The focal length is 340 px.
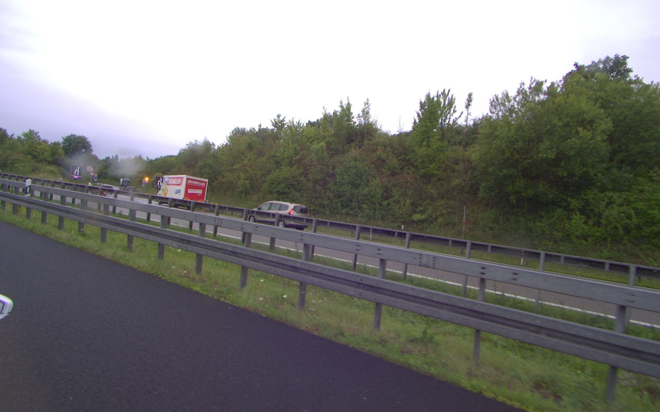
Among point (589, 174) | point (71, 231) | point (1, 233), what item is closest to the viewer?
point (1, 233)

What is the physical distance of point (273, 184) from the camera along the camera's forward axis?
3829 cm

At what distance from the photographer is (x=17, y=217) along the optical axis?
11.5 meters

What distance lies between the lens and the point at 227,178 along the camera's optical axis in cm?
4823

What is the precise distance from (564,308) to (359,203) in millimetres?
24527

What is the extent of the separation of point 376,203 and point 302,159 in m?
12.1

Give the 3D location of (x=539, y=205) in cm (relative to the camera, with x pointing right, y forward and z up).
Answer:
(1521, 2476, 71)

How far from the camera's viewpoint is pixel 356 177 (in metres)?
31.3

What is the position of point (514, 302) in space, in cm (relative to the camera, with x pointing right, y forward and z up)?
(361, 672, -167)

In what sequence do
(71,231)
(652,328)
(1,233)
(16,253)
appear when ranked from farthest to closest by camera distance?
(71,231)
(1,233)
(16,253)
(652,328)

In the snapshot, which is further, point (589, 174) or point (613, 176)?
point (589, 174)

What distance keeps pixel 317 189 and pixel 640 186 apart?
2381 centimetres

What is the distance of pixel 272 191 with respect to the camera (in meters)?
39.1

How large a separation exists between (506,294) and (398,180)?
80.0 feet

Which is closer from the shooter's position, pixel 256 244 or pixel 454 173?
pixel 256 244

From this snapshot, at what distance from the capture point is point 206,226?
6.99m

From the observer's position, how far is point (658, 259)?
60.9 feet

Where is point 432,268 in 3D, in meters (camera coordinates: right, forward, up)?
(1.28, 4.30, -0.65)

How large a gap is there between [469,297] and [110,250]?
26.1 ft

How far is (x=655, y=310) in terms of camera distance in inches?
127

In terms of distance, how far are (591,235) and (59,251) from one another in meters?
25.8

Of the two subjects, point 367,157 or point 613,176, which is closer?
point 613,176

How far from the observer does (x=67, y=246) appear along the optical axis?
781cm
